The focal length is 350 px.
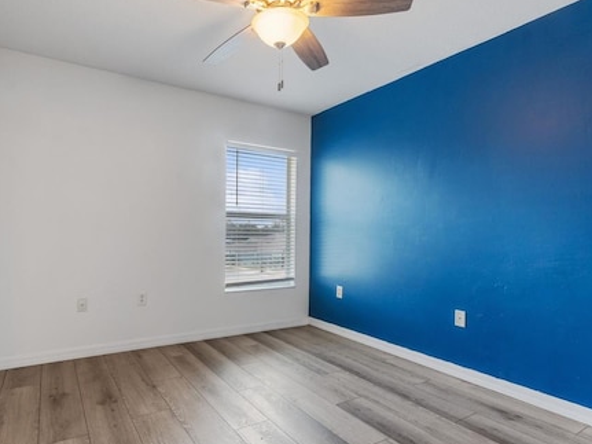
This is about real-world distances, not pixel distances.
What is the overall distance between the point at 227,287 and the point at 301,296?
96 centimetres

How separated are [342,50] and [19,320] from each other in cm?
321

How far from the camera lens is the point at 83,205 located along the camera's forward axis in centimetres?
269

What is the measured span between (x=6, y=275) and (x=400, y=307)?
323 cm

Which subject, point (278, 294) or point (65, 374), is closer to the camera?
point (65, 374)

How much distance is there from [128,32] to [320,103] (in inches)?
81.7

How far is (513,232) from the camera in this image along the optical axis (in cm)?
256

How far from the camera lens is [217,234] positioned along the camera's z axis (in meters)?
3.45

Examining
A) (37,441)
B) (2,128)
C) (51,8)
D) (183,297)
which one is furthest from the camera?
(183,297)

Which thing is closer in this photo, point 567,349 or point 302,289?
point 567,349

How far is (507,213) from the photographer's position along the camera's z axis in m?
2.60

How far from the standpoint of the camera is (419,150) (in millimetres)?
3109

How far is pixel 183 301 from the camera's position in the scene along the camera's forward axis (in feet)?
10.5

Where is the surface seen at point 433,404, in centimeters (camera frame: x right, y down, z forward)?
(84, 116, 230)

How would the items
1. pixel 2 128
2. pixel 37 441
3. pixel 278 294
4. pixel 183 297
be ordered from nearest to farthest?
pixel 37 441 < pixel 2 128 < pixel 183 297 < pixel 278 294

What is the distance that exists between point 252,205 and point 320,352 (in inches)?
64.8

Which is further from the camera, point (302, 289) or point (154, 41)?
point (302, 289)

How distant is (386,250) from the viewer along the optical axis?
332 cm

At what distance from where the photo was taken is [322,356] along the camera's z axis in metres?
3.04

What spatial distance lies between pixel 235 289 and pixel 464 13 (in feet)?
9.48

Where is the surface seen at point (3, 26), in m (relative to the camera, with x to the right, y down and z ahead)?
(-1.99, -1.32, 2.13)

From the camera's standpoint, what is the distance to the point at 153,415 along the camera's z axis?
1879mm

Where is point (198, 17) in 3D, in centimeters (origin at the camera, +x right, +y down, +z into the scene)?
(-63, -130, 217)
